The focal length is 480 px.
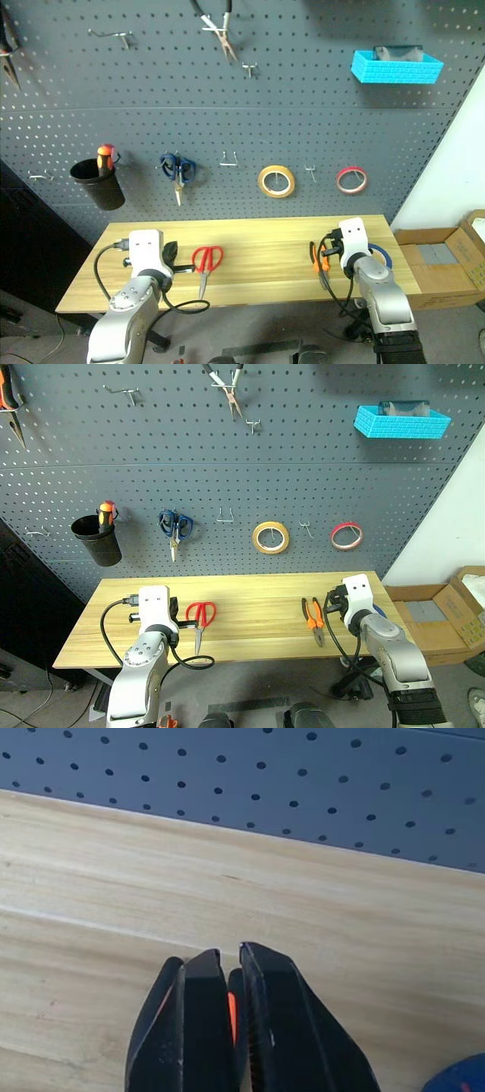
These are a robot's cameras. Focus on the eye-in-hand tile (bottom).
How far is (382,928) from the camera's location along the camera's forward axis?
0.980 feet

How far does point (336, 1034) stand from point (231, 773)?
247 millimetres

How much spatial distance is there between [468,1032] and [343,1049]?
8.71 inches

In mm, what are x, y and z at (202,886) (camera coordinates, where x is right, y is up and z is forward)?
(-25, 14, 301)

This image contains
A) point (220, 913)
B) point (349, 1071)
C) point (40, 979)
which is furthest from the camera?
point (220, 913)

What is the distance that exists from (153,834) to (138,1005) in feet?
0.41

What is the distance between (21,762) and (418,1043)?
295mm

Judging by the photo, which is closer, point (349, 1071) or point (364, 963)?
point (349, 1071)

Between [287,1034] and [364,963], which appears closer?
[287,1034]

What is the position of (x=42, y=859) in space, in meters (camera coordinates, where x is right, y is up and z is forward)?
(-0.127, 0.032, 0.295)

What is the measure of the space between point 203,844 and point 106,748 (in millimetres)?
86

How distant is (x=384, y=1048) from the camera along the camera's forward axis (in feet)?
0.82

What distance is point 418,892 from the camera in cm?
31.9

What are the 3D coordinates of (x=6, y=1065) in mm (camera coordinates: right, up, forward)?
(-114, -75, 218)

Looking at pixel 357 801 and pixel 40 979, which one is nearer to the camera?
pixel 40 979

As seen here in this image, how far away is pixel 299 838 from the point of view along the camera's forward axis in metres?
0.33

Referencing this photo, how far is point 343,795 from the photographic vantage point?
0.30 meters

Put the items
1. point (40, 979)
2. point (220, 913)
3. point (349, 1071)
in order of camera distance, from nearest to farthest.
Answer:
1. point (349, 1071)
2. point (40, 979)
3. point (220, 913)

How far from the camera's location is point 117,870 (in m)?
0.30

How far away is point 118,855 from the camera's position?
0.31 m

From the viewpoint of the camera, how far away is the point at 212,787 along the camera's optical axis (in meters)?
0.31

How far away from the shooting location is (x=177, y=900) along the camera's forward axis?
0.29 metres

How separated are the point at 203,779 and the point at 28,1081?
0.20 m
